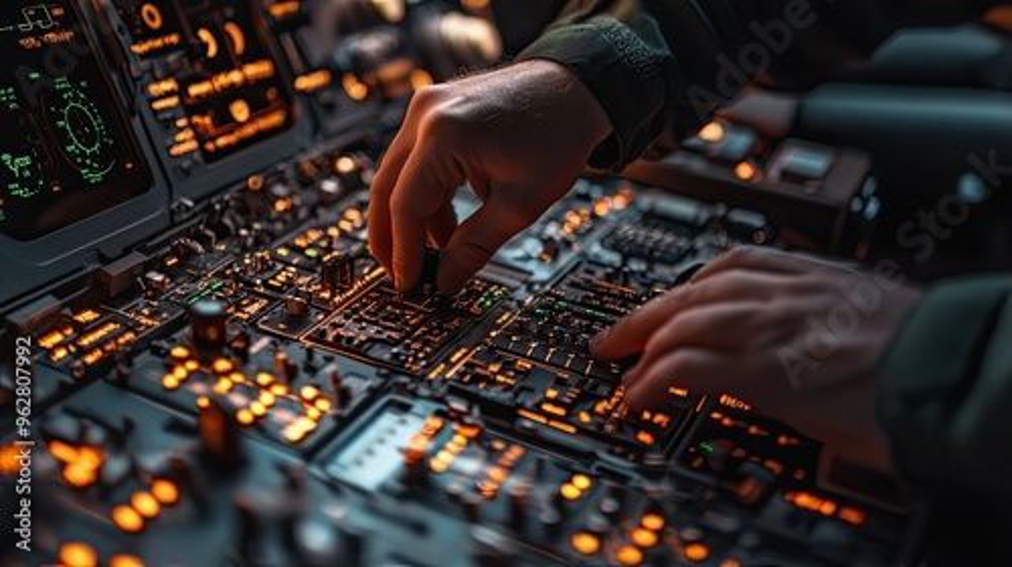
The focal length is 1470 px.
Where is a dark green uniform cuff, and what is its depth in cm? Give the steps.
Location: (612, 82)
Opposite edges: (577, 25), (648, 142)
Size in pixels = √((648 - 577)² + (142 - 25)²) = 137 px
Real size ≈ 8.5 cm
Distance = focal length · real size / size in pixels = 1470 · 8.5 / 137 = 91.2 cm
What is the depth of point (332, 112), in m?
1.09
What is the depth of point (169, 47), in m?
0.97
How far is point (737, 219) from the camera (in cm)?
98.5
